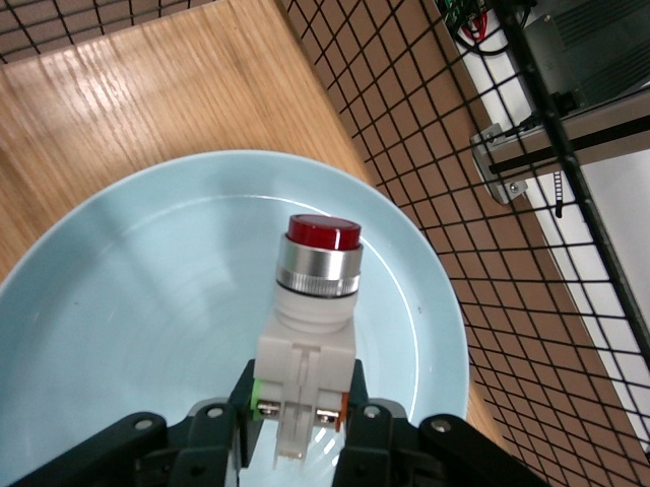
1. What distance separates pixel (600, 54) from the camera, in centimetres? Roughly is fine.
approx. 43 centimetres
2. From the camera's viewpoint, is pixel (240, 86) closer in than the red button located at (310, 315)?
no
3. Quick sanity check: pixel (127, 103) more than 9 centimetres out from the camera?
yes
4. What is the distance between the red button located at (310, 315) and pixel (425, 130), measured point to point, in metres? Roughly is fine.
approx. 0.32 metres
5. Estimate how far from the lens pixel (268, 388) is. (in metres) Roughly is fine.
approx. 0.12 metres
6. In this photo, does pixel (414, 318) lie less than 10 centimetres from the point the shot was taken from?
no
